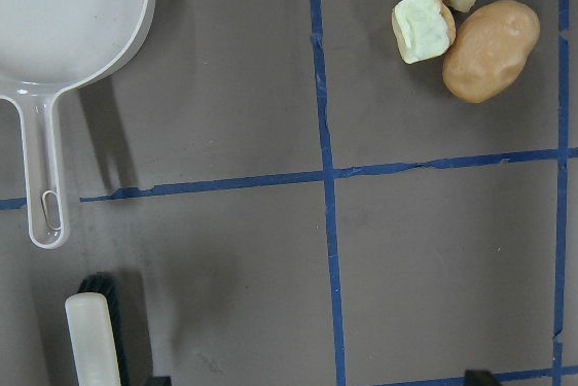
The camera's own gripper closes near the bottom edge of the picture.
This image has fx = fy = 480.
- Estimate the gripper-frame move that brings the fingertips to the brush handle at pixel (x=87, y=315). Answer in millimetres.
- It's 189 mm to the left, 69 mm down and 276 mm forward in the gripper's frame.
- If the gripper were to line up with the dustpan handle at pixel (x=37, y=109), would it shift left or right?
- For the dustpan handle at pixel (x=37, y=109), it's left.
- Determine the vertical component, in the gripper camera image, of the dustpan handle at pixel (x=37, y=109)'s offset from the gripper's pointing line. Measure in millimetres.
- I'd say 117 mm up.
